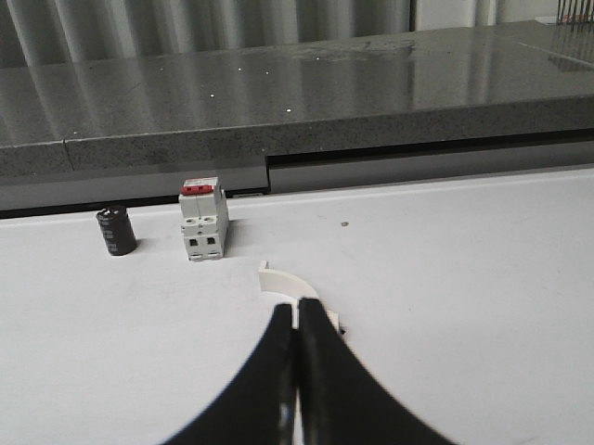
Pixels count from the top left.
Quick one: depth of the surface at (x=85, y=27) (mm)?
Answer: 1072 millimetres.
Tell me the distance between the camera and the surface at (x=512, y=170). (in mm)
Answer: 583 millimetres.
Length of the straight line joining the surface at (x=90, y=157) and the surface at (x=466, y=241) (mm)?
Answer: 427 millimetres.
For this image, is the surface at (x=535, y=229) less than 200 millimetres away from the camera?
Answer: No.
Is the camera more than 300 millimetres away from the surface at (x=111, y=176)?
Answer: Yes.
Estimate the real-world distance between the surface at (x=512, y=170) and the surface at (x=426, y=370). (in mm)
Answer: 359 millimetres.
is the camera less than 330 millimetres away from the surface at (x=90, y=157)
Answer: No.
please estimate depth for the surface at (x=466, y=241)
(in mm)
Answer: 458 millimetres.
